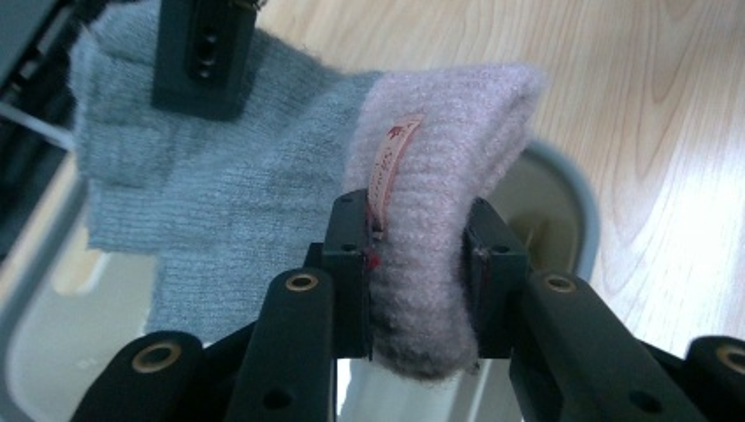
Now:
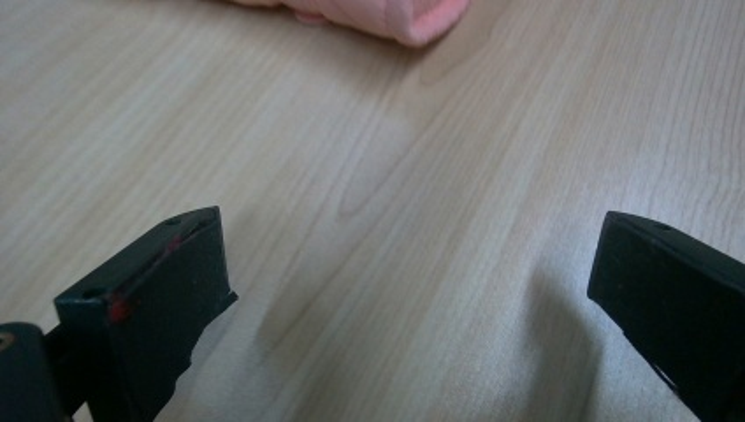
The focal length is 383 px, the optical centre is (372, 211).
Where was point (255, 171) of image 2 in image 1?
[592, 84]
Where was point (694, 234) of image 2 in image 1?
out of view
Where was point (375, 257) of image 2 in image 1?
[689, 107]
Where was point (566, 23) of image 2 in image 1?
out of view
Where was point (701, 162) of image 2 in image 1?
out of view
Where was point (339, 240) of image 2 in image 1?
[664, 104]
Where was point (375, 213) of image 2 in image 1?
[679, 86]
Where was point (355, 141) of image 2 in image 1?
[647, 53]
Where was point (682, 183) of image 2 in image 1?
out of view
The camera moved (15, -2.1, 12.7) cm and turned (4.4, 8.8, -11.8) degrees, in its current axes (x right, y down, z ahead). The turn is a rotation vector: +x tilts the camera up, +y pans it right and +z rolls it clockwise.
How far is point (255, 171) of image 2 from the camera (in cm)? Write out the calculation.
Match in image 1: (592, 84)
Lens distortion: small
Without the rotation = (592, 84) rotated by (-4.4, -8.8, 11.8) degrees = (533, 161)
Shift in x = 533 - 255 = 278 px
Pixels from centre = 533 - 372 = 161 px
Depth = (focal length * move right - pixels from centre * move ahead) / shift = (383 * 15 - 161 * 12.7) / 278 = (5745 - 2044.7) / 278 = 3700.3 / 278 = 13.3 cm
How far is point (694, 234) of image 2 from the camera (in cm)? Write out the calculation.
Match in image 1: out of view, so can't triangulate
Estimated depth ~ 10.8 cm
